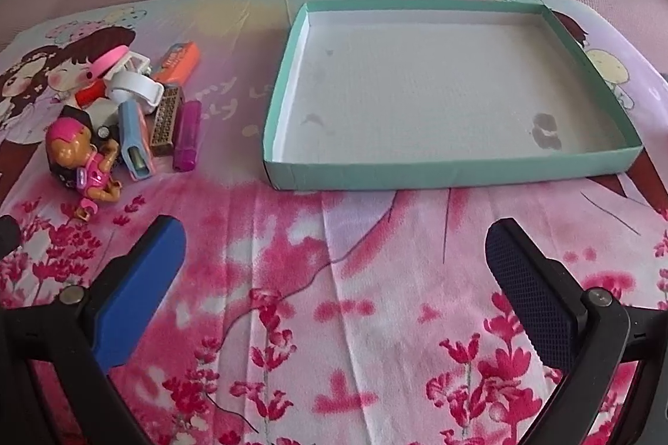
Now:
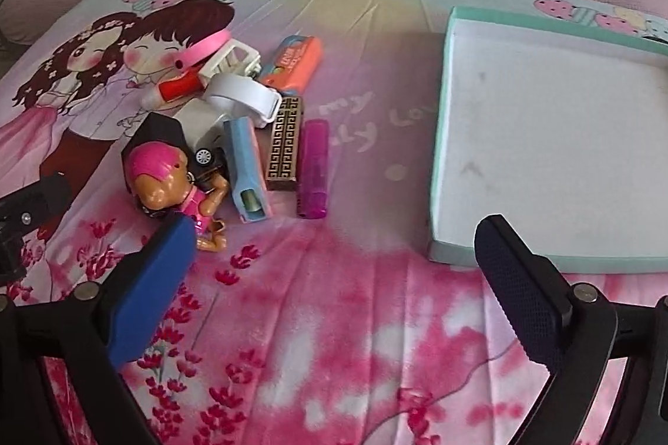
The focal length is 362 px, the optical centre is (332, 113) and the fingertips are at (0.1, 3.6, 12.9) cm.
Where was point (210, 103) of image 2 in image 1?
[111, 99]
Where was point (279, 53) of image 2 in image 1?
[166, 57]
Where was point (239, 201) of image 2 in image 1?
[127, 158]
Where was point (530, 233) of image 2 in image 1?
[366, 161]
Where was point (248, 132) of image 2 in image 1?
[135, 109]
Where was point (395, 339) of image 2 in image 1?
[245, 248]
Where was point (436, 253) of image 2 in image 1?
[276, 182]
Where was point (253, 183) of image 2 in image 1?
[136, 142]
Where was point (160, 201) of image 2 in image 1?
[68, 157]
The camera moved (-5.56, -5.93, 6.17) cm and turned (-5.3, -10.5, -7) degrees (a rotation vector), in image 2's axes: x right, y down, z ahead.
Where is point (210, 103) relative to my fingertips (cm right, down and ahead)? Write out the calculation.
Match in image 1: (111, 99)
Lens distortion: too large to triangulate
Estimated depth: about 27.5 cm
Right of the camera: about -9.6 cm
Down from the camera: about -0.8 cm
From the fingertips = (right, down, depth) - fingertips = (-9.6, -0.8, 27.5) - (0.1, 3.6, 12.9) = (-9.7, -4.4, 14.6) cm
Between the fingers? no
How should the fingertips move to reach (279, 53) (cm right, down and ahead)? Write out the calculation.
Match in image 1: (166, 57)
Lens distortion: too large to triangulate
Estimated depth: about 31.9 cm
Right of the camera = (x - centre x) * depth / focal length = (279 - 332) * 31.9 / 362 = -4.7 cm
Down from the camera = (y - centre y) * depth / focal length = (53 - 113) * 31.9 / 362 = -5.3 cm
From the fingertips = (right, down, depth) - fingertips = (-4.7, -5.3, 31.9) - (0.1, 3.6, 12.9) = (-4.8, -8.9, 19.0) cm
Between the fingers? no
